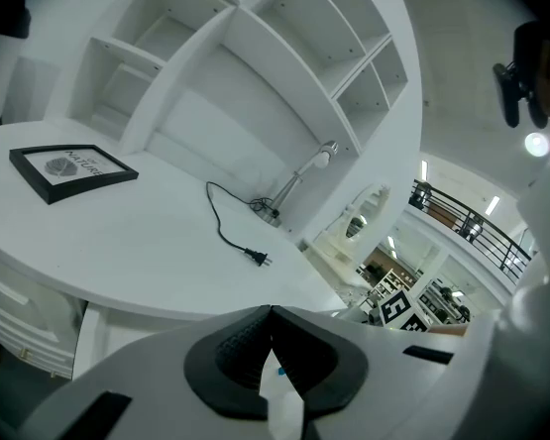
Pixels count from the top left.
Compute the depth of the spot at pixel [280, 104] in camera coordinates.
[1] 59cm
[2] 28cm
1
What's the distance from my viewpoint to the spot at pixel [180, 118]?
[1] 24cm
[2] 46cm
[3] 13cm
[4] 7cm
2
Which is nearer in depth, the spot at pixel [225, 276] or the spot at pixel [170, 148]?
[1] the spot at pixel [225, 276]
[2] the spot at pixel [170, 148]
1
